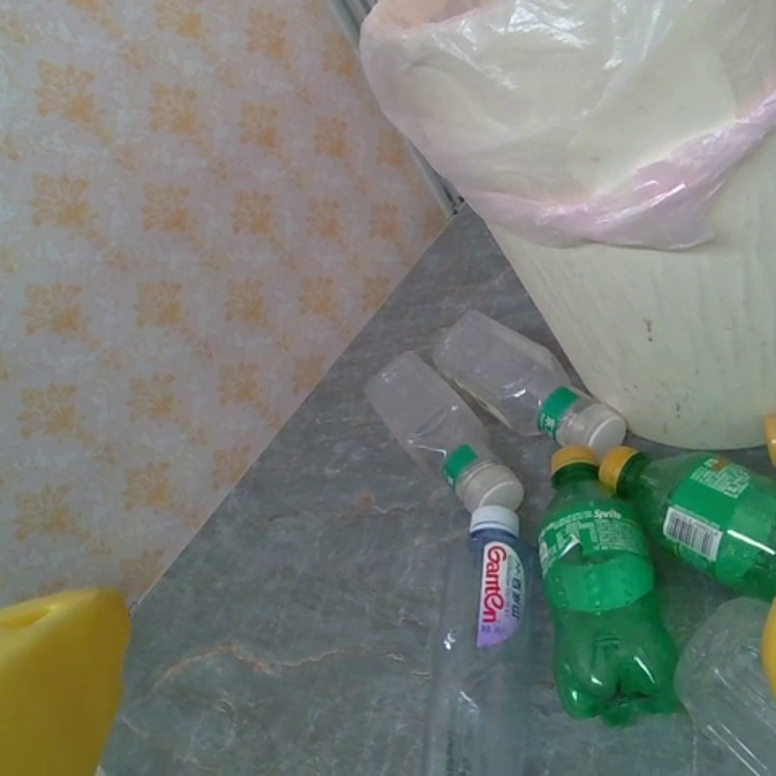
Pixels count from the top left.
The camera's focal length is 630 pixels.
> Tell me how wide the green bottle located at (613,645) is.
2.2 in
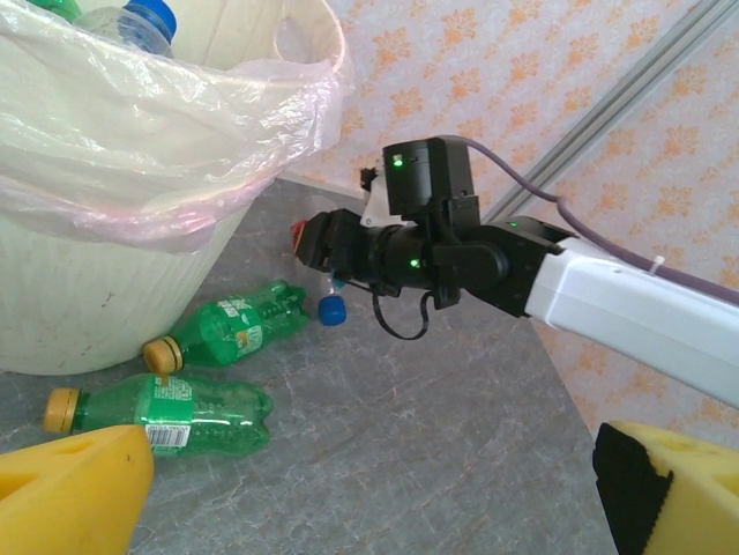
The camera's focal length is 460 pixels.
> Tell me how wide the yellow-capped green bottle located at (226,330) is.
2.2 in
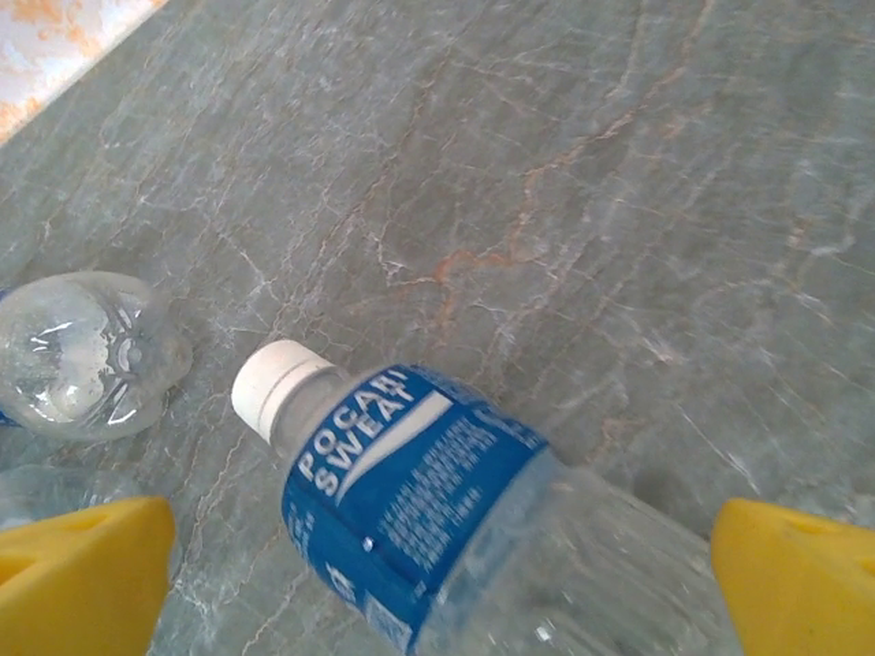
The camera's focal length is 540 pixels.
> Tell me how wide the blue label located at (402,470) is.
1.8 in
